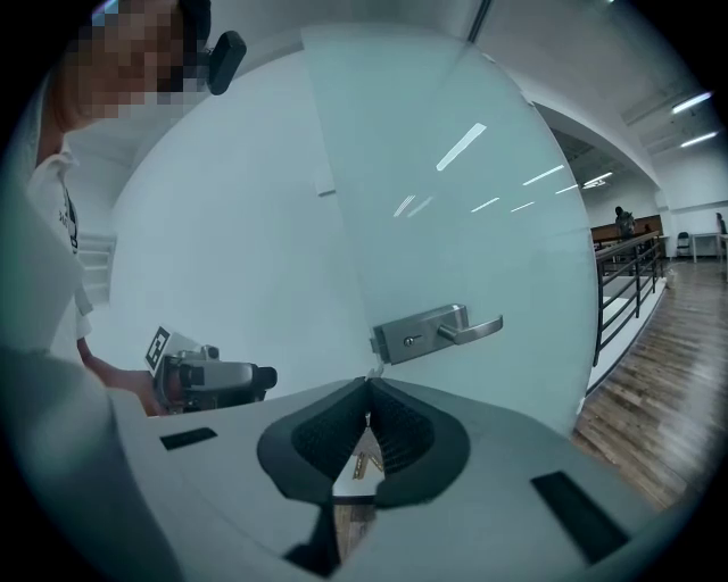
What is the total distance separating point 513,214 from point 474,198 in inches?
4.80

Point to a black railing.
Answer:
[631, 283]

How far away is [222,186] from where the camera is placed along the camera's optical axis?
16.04 inches

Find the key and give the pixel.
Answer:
[364, 462]

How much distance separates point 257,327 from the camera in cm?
41.7

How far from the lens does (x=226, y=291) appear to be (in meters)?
0.407

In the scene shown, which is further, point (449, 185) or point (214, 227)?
point (214, 227)

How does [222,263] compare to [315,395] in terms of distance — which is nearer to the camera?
[315,395]

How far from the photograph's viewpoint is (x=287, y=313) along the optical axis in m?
0.425

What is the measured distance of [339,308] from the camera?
1.423 feet

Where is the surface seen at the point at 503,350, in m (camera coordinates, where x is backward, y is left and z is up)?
(-0.331, -0.322, -0.140)

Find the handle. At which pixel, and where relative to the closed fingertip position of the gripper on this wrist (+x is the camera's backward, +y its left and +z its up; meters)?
(473, 329), offset (-0.139, -0.178, -0.007)

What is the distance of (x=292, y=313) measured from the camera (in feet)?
1.396

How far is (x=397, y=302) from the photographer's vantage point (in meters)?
0.299

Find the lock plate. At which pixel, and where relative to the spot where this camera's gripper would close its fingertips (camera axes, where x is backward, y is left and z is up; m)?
(414, 335), offset (-0.182, -0.090, -0.025)

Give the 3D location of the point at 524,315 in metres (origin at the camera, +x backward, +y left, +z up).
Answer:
(-0.331, -0.387, -0.059)

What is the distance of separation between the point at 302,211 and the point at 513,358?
0.671 m

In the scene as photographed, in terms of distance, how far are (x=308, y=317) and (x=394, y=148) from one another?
0.441m

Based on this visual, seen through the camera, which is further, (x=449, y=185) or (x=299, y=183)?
(x=299, y=183)

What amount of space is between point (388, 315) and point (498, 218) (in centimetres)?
33.1

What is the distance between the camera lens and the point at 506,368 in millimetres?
335
